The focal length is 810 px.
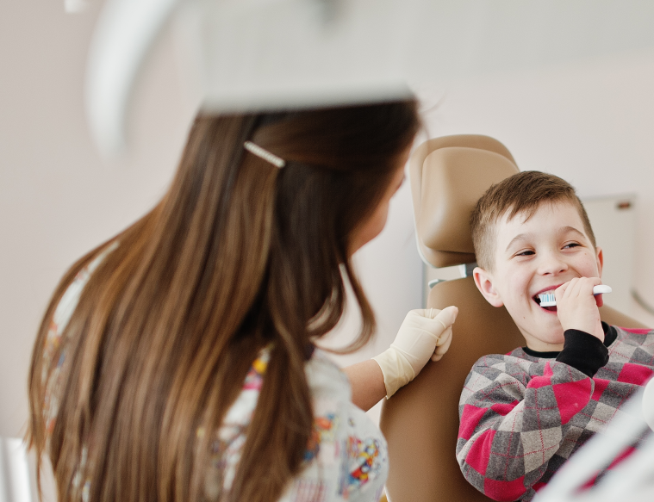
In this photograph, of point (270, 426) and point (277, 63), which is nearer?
point (277, 63)

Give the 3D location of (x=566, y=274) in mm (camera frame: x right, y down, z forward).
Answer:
(384, 37, 1271)

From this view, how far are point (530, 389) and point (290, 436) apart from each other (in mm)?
570

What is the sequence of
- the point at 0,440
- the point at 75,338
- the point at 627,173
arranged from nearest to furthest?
the point at 75,338 → the point at 0,440 → the point at 627,173

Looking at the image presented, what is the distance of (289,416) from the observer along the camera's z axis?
0.61 m

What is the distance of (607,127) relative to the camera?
225 centimetres

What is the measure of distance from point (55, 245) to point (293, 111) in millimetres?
1253

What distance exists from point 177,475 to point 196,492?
0.02 m

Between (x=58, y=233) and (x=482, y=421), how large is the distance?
107 cm

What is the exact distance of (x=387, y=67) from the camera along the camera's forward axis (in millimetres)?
317

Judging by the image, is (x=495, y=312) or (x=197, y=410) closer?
(x=197, y=410)

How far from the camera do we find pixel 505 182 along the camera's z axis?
51.5 inches

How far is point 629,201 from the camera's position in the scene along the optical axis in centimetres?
225

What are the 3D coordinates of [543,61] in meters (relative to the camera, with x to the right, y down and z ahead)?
(0.09, -0.08, 0.34)

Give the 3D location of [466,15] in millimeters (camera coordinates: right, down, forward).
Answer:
(52, -88, 303)

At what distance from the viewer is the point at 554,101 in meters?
2.17

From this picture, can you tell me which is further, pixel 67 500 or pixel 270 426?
pixel 67 500

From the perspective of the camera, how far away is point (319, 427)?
0.64 meters

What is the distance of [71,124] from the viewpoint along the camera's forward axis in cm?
174

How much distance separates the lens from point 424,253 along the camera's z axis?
1.36 metres

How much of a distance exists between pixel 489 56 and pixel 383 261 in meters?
1.74

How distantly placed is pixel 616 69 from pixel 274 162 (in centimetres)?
183

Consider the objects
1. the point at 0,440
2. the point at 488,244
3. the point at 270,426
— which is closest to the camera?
the point at 270,426
